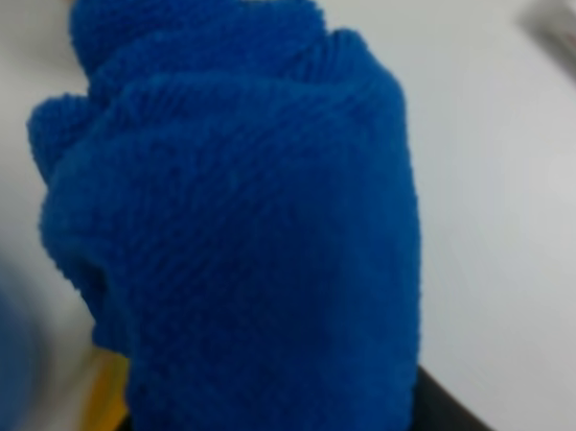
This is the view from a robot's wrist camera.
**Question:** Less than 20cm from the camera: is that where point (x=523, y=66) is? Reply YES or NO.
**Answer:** NO

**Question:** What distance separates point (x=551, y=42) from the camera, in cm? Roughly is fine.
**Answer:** approx. 32cm

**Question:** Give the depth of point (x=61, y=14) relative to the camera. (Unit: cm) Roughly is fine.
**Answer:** approx. 29cm

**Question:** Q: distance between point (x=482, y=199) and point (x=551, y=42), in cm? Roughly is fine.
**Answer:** approx. 9cm

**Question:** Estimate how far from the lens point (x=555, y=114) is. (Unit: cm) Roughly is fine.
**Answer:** approx. 32cm

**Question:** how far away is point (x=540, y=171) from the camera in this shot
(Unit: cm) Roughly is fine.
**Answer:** approx. 32cm

